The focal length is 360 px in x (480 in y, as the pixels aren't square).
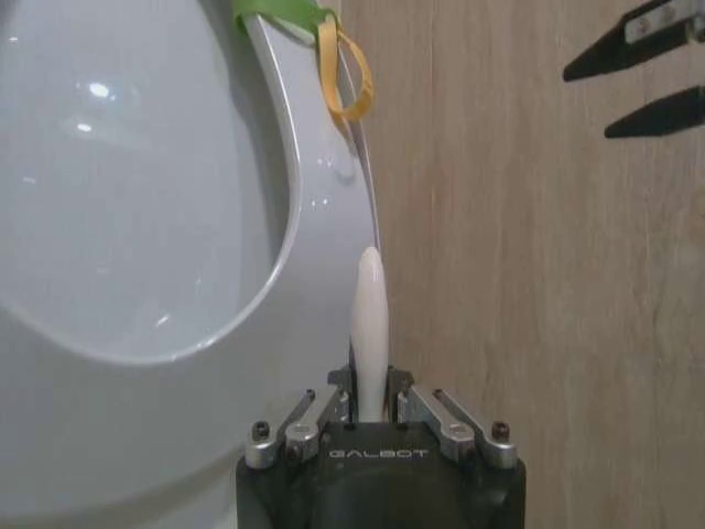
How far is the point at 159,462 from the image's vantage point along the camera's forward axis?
0.710 feet

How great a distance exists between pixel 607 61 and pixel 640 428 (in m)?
0.356

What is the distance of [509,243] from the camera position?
527 mm

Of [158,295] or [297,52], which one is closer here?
[158,295]

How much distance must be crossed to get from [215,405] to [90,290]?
0.102 meters

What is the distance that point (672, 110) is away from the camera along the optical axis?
275 millimetres

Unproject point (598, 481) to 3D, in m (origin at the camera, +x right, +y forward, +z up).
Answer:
(0.301, 0.445, -0.198)

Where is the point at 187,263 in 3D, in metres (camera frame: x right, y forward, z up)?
(-0.134, 0.285, 0.003)

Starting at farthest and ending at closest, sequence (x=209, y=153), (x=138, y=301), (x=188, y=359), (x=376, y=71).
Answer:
(x=376, y=71), (x=209, y=153), (x=138, y=301), (x=188, y=359)

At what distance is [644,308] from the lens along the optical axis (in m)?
0.418

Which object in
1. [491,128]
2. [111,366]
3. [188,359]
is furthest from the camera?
[491,128]

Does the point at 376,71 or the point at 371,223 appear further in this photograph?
the point at 376,71

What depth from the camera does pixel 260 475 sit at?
11.6 centimetres

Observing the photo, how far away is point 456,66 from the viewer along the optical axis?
1.991ft

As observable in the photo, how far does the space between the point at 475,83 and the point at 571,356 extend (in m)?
0.344

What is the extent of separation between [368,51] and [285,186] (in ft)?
1.728

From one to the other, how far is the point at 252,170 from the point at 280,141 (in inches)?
1.44

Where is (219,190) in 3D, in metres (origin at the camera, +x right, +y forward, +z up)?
(-0.118, 0.310, 0.051)

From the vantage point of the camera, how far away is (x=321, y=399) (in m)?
0.157

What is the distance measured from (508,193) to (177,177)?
0.444 metres

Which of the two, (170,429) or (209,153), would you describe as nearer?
(170,429)

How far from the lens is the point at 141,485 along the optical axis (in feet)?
0.702

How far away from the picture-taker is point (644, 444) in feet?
1.368
